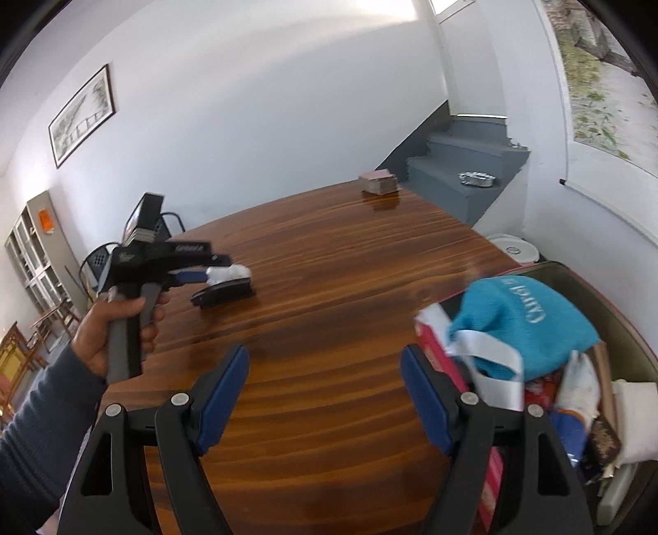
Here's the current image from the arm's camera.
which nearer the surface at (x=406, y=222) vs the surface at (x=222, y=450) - the surface at (x=222, y=450)
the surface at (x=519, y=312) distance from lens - 4.8 in
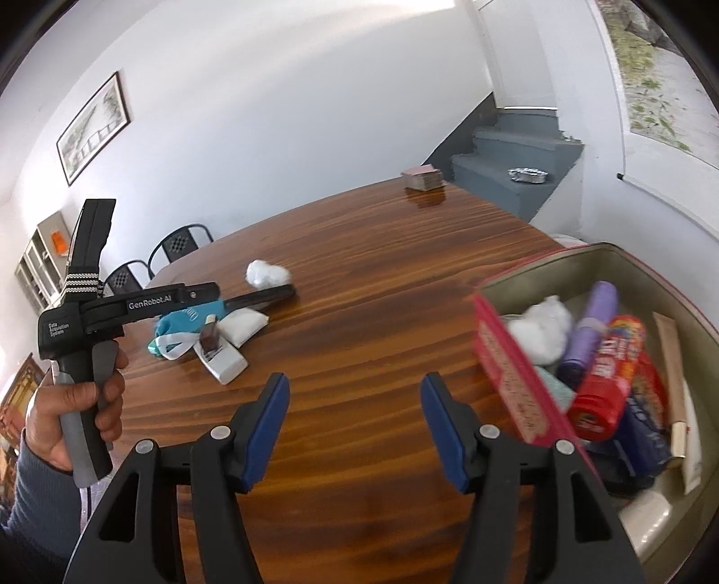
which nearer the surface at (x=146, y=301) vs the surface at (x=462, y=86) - the surface at (x=146, y=301)
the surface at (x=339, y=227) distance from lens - 21.5 in
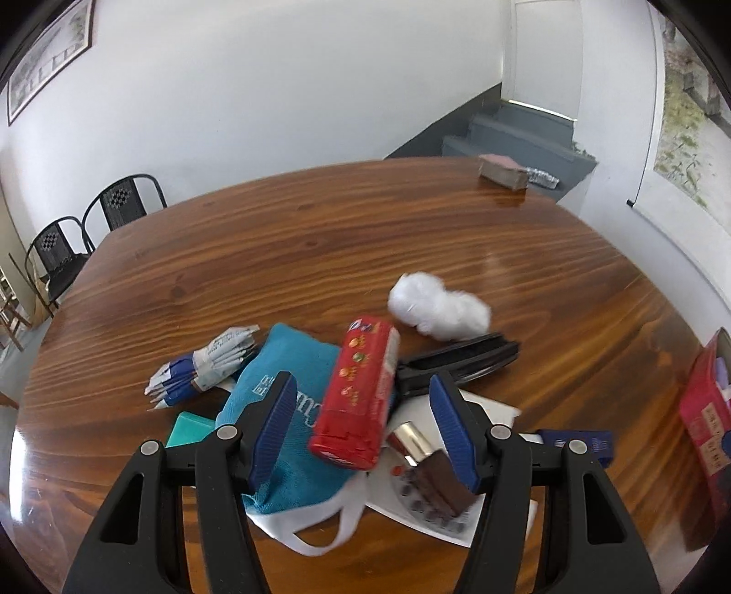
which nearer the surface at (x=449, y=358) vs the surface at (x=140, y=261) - the surface at (x=449, y=358)
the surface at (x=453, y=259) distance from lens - 11.7 in
